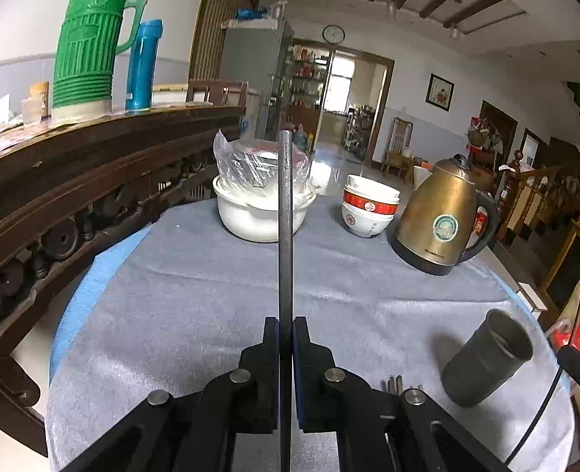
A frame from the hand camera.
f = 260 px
Q: Is there a dark chopstick in this image? Yes or no?
A: yes
